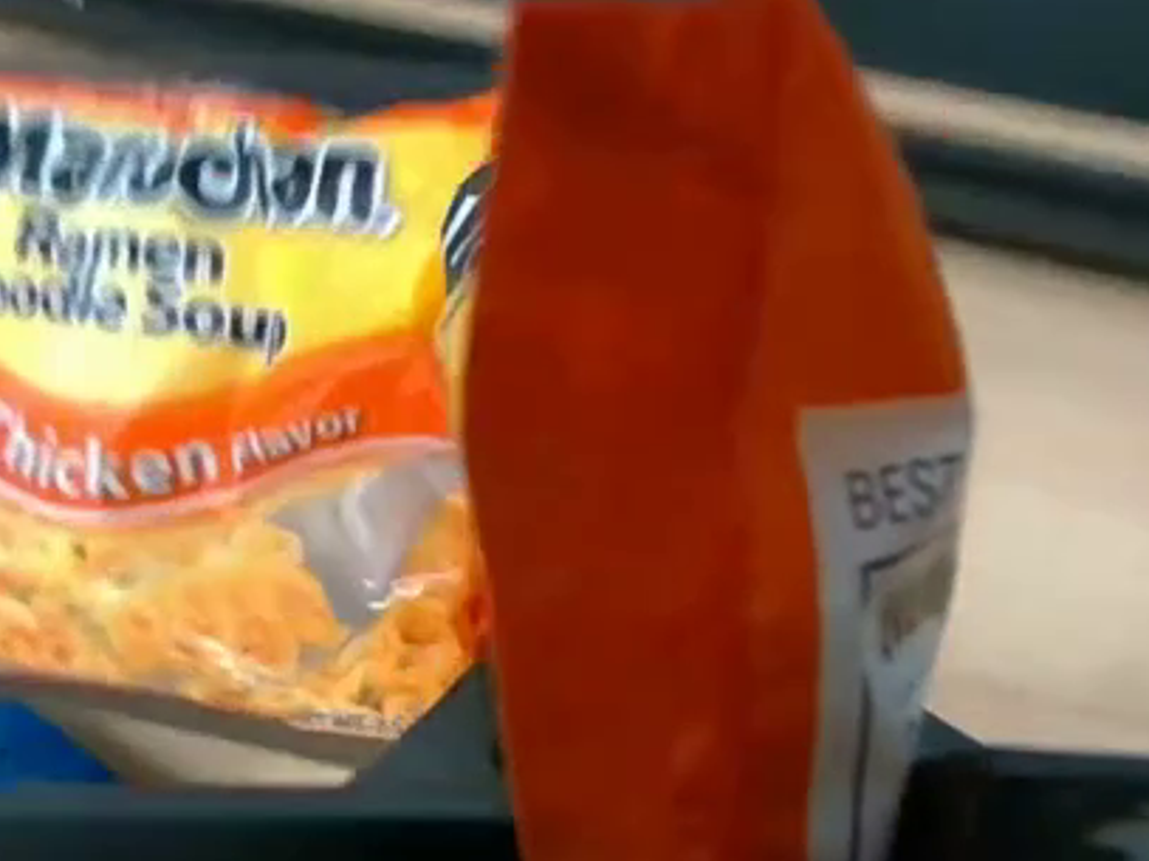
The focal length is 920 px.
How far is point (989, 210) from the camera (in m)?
0.215
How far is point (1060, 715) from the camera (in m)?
0.212
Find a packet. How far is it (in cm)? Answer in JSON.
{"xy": [715, 438], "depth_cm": 5.2}
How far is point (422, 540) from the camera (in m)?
0.145
